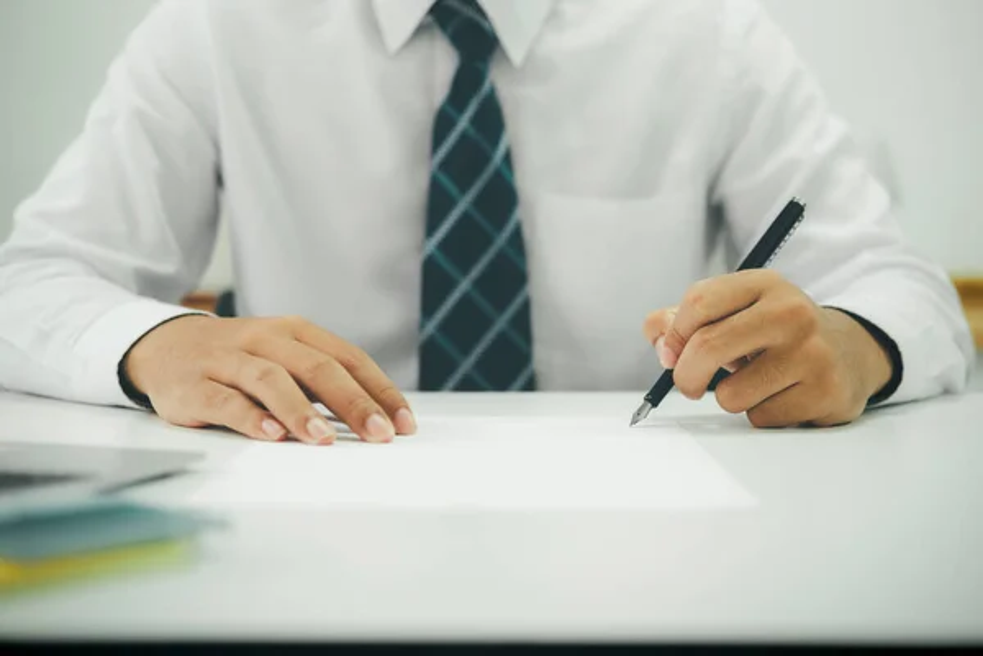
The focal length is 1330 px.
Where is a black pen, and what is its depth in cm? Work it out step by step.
Pixel: (749, 263)
Edges: (633, 425), (801, 202)
Apparent size = sqrt((801 - 633)^2 + (425 - 202)^2) = 279 px
Real size: about 13.5 cm
Distance from the camera = focal length * real size / apparent size = 1330 * 13.5 / 279 = 64.4 cm
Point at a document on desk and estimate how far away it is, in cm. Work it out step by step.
Pixel: (480, 471)
Edges: (200, 481), (726, 471)
Apparent size = sqrt((726 - 200)^2 + (481 - 471)^2) = 526 px
Real size: about 21.0 cm
Distance from the camera = focal length * real size / apparent size = 1330 * 21.0 / 526 = 53.1 cm
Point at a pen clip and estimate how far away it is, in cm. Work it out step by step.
Pixel: (787, 238)
Edges: (765, 268), (805, 205)
Apparent size = sqrt((805 - 765)^2 + (268 - 205)^2) = 75 px
Real size: about 3.5 cm
Distance from the camera = focal length * real size / apparent size = 1330 * 3.5 / 75 = 62.1 cm
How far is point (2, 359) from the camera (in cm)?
72.1
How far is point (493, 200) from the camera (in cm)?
82.1
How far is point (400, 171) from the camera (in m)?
0.87
